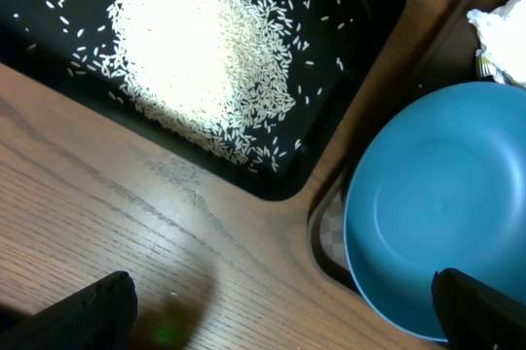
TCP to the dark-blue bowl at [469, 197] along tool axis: 177 millimetres.
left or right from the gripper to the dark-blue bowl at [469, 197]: Right.
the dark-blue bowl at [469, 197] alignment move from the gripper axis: 170 millimetres to the right, then 71 millimetres down.
